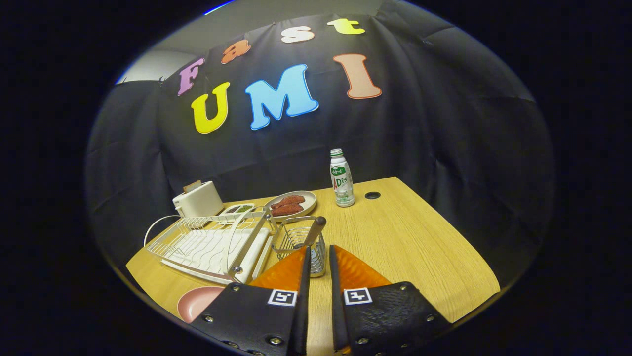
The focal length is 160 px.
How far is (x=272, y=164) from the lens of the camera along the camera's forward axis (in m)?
0.73

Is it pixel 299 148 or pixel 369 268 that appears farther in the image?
pixel 299 148

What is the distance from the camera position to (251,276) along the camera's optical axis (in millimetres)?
253

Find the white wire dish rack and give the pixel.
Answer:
(212, 242)

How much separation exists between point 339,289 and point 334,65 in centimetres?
80.8

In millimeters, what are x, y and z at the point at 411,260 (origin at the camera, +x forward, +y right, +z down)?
(219, 158, 151)

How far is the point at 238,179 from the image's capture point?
78.6 centimetres

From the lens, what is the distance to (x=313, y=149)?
67.8cm

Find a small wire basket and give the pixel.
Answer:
(296,240)

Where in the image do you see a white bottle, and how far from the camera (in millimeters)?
[341,178], 465 millimeters

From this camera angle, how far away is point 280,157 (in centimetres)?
71.5

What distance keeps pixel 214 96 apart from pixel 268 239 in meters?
0.91

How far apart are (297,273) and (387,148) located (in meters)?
0.68

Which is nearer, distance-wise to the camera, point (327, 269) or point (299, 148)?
point (327, 269)

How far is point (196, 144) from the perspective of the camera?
28.59 inches

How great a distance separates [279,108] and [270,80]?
7.62 inches

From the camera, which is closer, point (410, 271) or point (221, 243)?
point (410, 271)

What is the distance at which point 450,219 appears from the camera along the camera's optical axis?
22.66 inches

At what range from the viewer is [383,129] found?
620 mm

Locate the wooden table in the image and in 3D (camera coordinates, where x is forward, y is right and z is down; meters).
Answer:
(405, 246), at (0.258, 0.163, 0.137)

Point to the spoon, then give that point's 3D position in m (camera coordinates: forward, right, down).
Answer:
(316, 230), at (0.164, -0.004, 0.055)

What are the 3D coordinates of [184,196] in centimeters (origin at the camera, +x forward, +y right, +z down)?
(47.4, -54.5, 5.5)

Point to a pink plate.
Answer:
(197, 302)
